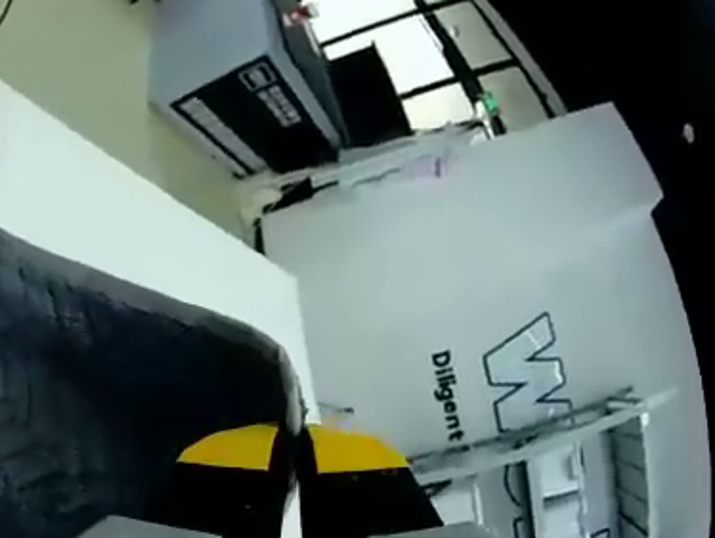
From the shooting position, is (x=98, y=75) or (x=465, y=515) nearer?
(x=98, y=75)

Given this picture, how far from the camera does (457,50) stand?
11.105 feet

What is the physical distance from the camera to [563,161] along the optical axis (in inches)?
86.78

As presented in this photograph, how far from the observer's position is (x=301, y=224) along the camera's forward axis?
2.571 meters

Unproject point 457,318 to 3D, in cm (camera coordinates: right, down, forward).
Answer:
(59.2, 29.2, 232.6)

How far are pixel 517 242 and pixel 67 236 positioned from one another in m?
2.317

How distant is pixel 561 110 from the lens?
290.8cm

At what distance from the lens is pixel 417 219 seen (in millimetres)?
2395

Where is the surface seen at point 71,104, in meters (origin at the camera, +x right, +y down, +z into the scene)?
(-1.084, -0.637, 1.188)

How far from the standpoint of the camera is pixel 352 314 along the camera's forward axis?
2473mm

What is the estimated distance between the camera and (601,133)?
2146mm

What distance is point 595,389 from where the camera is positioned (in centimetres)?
200.2

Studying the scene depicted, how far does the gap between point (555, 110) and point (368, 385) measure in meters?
2.606

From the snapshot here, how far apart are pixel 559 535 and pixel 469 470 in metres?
0.688

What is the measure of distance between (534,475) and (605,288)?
46.30 inches

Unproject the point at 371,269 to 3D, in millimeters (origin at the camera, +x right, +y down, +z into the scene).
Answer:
(88, 1, 2458)

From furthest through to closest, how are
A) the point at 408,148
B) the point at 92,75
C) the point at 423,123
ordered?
1. the point at 423,123
2. the point at 408,148
3. the point at 92,75

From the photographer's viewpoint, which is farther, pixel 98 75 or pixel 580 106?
pixel 580 106

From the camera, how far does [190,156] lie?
6.605 feet

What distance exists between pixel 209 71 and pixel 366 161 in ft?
3.156

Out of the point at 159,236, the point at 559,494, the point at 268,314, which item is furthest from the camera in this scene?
the point at 559,494

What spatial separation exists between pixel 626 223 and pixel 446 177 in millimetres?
1194
